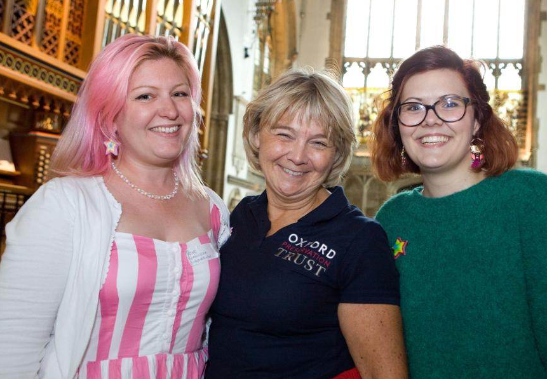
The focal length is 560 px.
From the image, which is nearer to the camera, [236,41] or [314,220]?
[314,220]

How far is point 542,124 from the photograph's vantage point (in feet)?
43.0

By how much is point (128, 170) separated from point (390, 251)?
0.77 metres

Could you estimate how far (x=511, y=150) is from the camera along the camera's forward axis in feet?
4.77

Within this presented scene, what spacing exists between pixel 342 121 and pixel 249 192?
983 cm

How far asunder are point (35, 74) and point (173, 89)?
267 cm

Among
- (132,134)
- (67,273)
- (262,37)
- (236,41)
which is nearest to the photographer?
(67,273)

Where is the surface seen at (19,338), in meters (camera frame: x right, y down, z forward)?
(-0.57, 0.33, 1.26)

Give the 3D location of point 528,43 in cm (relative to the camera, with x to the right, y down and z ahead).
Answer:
(627, -359, 1361)

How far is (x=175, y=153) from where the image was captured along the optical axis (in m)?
1.58

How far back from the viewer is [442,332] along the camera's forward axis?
1.41 m

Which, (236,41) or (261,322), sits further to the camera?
(236,41)

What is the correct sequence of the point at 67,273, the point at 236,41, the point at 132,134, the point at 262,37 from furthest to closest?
the point at 262,37 > the point at 236,41 > the point at 132,134 > the point at 67,273

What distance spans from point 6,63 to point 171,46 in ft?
8.08

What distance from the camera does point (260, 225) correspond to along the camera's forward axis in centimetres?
162

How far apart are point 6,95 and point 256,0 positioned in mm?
7500

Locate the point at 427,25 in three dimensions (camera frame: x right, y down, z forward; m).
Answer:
(4.09, -4.36, 14.68)

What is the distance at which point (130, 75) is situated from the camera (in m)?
1.52

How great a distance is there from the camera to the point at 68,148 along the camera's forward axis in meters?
1.55

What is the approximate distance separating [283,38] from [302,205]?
42.5 feet

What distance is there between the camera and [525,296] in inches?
51.8

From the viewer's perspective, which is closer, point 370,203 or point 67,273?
point 67,273

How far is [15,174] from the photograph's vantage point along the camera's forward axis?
4.46 meters
